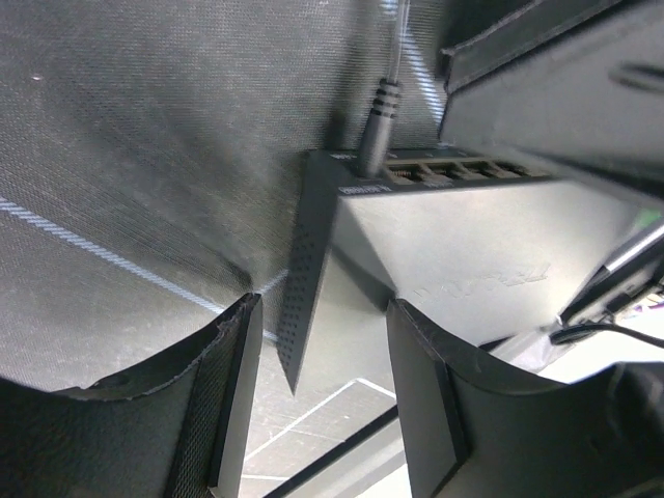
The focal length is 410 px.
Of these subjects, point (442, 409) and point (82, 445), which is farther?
point (442, 409)

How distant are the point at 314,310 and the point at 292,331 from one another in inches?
1.03

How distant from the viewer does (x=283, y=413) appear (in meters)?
0.230

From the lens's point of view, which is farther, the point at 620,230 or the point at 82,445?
the point at 620,230

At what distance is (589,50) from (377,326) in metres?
0.108

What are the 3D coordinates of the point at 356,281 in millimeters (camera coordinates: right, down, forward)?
(8, 10, 133)

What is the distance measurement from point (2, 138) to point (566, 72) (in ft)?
0.397

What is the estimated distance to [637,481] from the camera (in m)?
0.035

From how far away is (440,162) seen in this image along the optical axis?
0.130m

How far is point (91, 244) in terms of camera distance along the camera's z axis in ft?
0.373

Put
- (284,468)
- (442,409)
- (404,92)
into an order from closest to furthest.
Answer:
(442,409) < (404,92) < (284,468)

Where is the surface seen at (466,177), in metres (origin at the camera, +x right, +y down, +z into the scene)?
(0.042, -0.023, 0.128)

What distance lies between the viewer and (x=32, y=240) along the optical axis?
10.6 centimetres

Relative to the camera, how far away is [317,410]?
0.245m

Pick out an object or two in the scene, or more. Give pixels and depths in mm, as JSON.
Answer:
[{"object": "switch port", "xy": [420, 173], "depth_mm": 124}, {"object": "plug", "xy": [376, 130], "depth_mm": 109}, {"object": "switch box", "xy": [467, 249], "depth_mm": 144}]

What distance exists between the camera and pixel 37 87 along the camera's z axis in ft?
0.278

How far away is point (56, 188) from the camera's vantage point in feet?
0.327

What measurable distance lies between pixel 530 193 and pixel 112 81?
0.126 m
